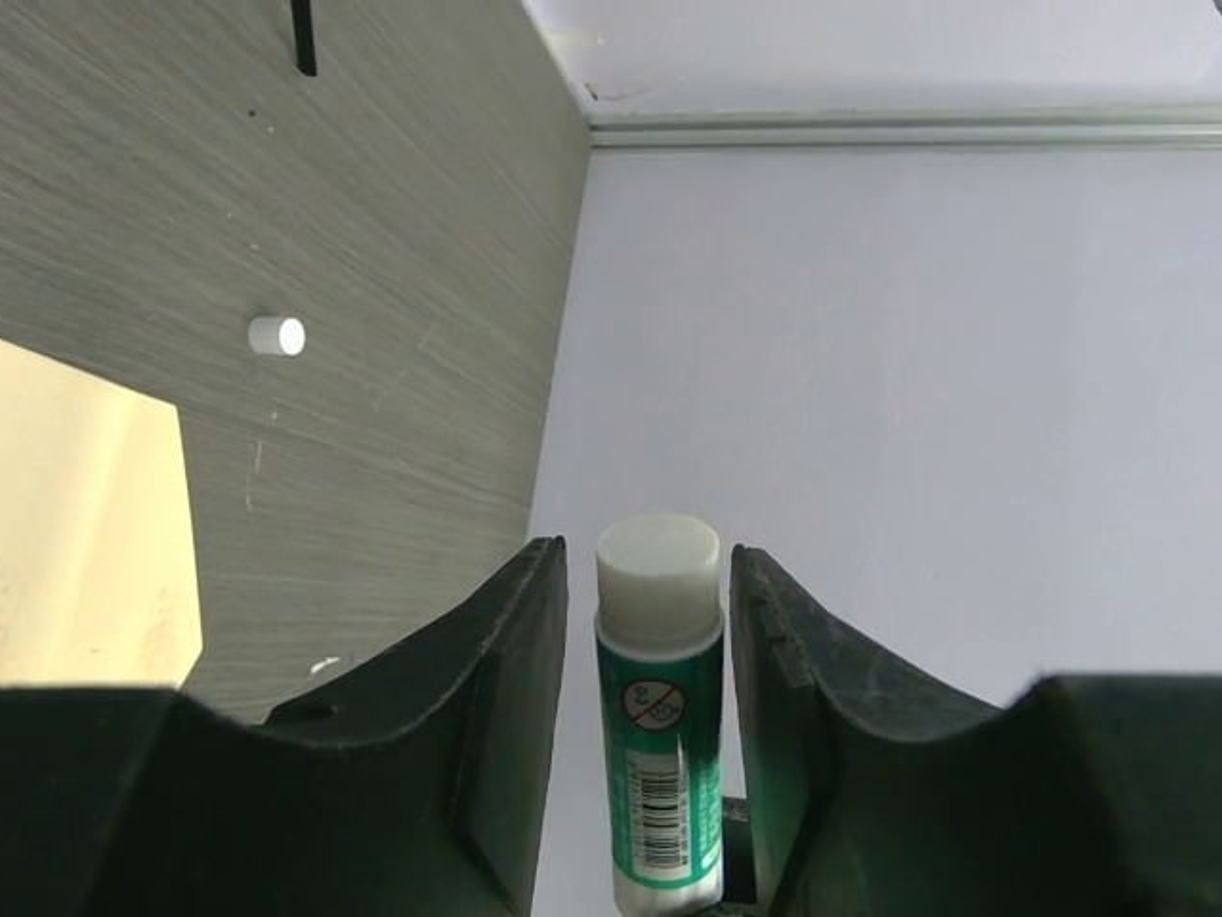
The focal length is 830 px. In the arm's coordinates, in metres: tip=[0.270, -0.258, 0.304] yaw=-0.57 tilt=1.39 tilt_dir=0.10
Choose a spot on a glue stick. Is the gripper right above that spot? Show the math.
Glue stick: pixel (661, 621)
Where the gripper would land: left of the picture
Offset right in the picture ≈ -0.027 m (measured in the arm's xy plane; from this camera angle, the point appears right of the landing spot)
Offset up in the picture ≈ 0.000 m
Picture right, in the arm's axes = (cos(yaw), sin(yaw)) = (cos(-0.57), sin(-0.57)) = (0.842, -0.540)
Picture up, in the arm's axes = (-sin(yaw), cos(yaw)) = (0.540, 0.842)
Move = offset right × picture right + offset up × picture up = -0.027 × (0.842, -0.540) + 0.000 × (0.540, 0.842) = (-0.023, 0.015) m
Goal = tip + move = (0.270, -0.258) + (-0.023, 0.015) = (0.247, -0.243) m
Length of the move = √((-0.023)² + 0.015²) = 0.027 m
Lined up (within 0.02 m)? 0.027 ≥ 0.02, so no
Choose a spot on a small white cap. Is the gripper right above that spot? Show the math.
Small white cap: pixel (655, 549)
Where the gripper would land: left of the picture
Offset right in the picture ≈ -0.026 m (measured in the arm's xy plane; from this camera angle, the point appears right of the landing spot)
Offset up in the picture ≈ 0.011 m
Picture right, in the arm's axes = (cos(yaw), sin(yaw)) = (cos(-0.57), sin(-0.57)) = (0.842, -0.540)
Picture up, in the arm's axes = (-sin(yaw), cos(yaw)) = (0.540, 0.842)
Move = offset right × picture right + offset up × picture up = -0.026 × (0.842, -0.540) + 0.011 × (0.540, 0.842) = (-0.016, 0.023) m
Goal = tip + move = (0.270, -0.258) + (-0.016, 0.023) = (0.254, -0.235) m
Length of the move = √((-0.016)² + 0.023²) = 0.028 m
Lined up (within 0.02 m)? 0.028 ≥ 0.02, so no
